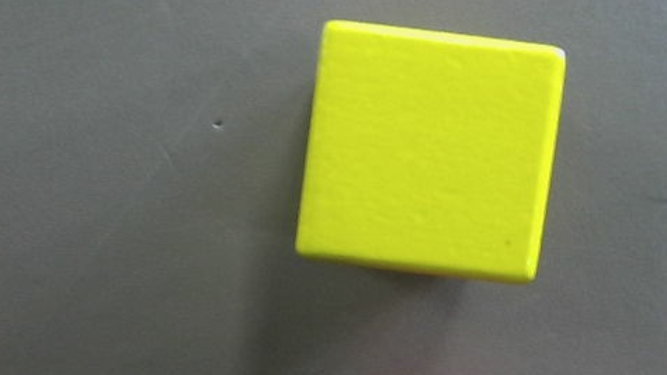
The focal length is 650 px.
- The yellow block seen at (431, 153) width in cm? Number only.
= 4.9
